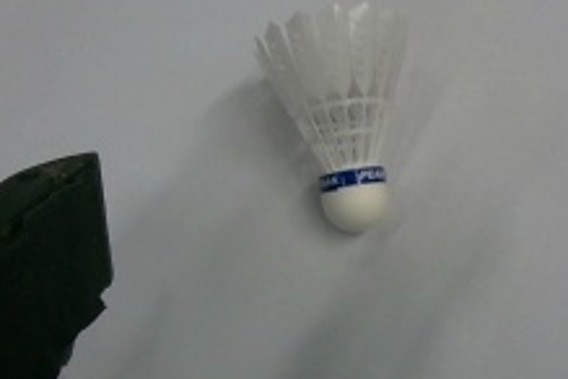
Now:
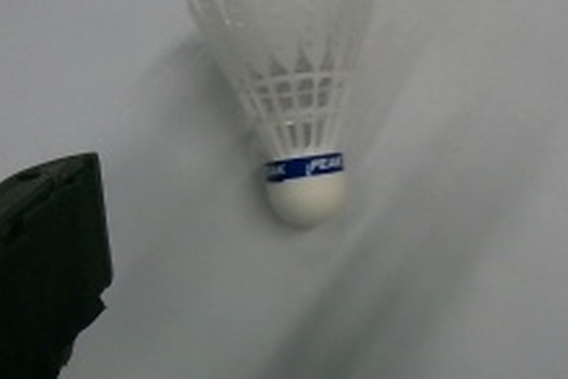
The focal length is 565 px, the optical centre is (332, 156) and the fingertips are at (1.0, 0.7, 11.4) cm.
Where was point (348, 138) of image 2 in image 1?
[387, 159]
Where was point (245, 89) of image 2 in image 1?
[303, 115]
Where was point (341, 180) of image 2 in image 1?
[384, 190]
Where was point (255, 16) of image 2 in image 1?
[316, 52]
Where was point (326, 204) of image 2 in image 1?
[372, 211]
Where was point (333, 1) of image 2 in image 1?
[377, 40]
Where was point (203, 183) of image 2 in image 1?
[259, 199]
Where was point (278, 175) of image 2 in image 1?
[332, 185]
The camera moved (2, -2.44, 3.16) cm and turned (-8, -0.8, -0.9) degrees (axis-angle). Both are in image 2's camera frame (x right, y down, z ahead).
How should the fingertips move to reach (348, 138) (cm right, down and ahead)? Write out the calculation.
In image 1: (387, 159)
Lens distortion: small
Corrected for the turn = (387, 159) rotated by (8, 0.8, 0.9) degrees = (396, 81)
Disparity in y = 81 - 138 = -57 px
Pixels from centre = 81 - 156 = -75 px
Depth = (focal length × move down - pixels from centre × move ahead) / disparity = (565 × (-2.44) - (-75) × 3.16) / (-57) = (-1378.6 - (-237)) / (-57) = -1141.6 / (-57) = 20.0 cm
Right of the camera = (x - centre x) × depth / focal length = (348 - 332) × 20.0 / 565 = 0.6 cm
Down from the camera = (y - centre y) × depth / focal length = (138 - 156) × 20.0 / 565 = -0.6 cm
Offset = (right, down, depth) - fingertips = (0.6, -0.6, 20.0) - (1.0, 0.7, 11.4) = (-0.4, -1.3, 8.6) cm
Between the fingers? no
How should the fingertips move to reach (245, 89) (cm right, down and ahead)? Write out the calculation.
In image 1: (303, 115)
Lens distortion: small
Corrected for the turn = (303, 115) rotated by (8, 0.8, 0.9) degrees = (312, 34)
Disparity in x = 312 - 245 = 67 px
Pixels from centre = 312 - 332 = -20 px
Depth = (focal length × move right - pixels from centre × move ahead) / disparity = (565 × 2 - (-20) × 3.16) / 67 = (1130 - (-63.2)) / 67 = 1193.2 / 67 = 17.8 cm
Right of the camera = (x - centre x) × depth / focal length = (245 - 332) × 17.8 / 565 = -2.7 cm
Down from the camera = (y - centre y) × depth / focal length = (89 - 156) × 17.8 / 565 = -2.1 cm
Offset = (right, down, depth) - fingertips = (-2.7, -2.1, 17.8) - (1.0, 0.7, 11.4) = (-3.7, -2.8, 6.4) cm
Between the fingers? no
